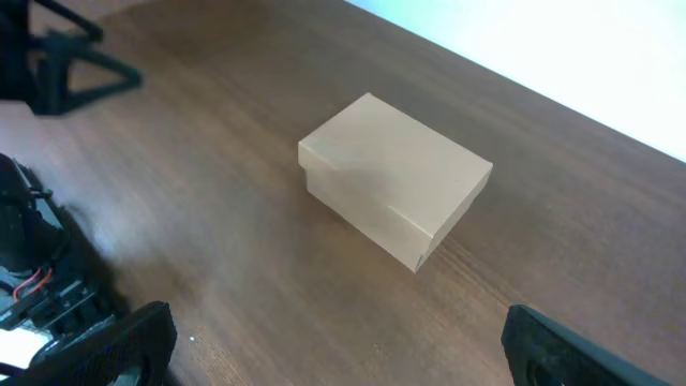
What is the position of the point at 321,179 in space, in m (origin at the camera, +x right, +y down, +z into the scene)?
(-0.025, -0.016, 0.456)

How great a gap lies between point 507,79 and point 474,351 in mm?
527

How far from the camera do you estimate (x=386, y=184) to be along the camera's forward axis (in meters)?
0.395

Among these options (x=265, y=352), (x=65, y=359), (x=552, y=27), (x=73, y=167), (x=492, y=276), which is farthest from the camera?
(x=552, y=27)

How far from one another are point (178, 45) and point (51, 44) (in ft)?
1.784

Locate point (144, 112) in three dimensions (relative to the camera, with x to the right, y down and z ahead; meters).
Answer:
(-0.349, -0.142, 0.615)

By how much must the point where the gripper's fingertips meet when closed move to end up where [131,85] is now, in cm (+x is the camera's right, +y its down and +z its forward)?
(-19.5, -13.4, 22.8)

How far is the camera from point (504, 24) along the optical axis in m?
0.639

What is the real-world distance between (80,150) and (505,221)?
667mm

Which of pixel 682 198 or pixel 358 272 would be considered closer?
pixel 358 272

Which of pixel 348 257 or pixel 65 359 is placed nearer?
pixel 65 359

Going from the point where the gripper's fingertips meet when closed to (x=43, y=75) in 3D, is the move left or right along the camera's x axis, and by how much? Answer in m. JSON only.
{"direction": "left", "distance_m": 0.230}

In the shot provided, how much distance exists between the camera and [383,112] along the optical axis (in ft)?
1.538

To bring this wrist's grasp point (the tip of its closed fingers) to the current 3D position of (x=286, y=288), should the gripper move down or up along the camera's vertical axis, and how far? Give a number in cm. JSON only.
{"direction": "down", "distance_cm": 8.5}

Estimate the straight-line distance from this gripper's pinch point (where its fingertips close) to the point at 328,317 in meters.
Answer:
0.333

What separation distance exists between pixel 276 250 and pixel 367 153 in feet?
0.569

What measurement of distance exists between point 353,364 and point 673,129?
616mm

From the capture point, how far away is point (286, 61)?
0.708 m

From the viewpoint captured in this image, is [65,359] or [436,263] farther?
[436,263]

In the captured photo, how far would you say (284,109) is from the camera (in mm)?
621

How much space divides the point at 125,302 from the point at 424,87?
589 mm

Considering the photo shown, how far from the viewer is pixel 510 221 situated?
0.488m

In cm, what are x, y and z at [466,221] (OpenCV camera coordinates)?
(17.8, 4.2, 48.7)

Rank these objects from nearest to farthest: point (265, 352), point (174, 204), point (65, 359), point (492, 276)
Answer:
point (65, 359)
point (265, 352)
point (492, 276)
point (174, 204)

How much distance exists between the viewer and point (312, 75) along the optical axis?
2.236 feet

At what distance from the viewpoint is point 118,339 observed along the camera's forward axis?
7.2cm

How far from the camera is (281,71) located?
68.8 cm
